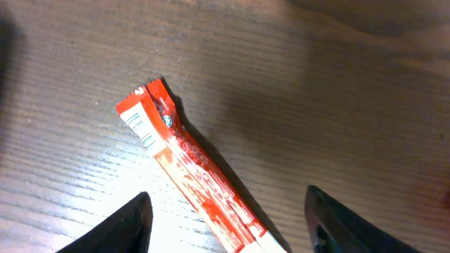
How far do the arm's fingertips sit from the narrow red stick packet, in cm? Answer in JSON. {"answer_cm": 7.8}
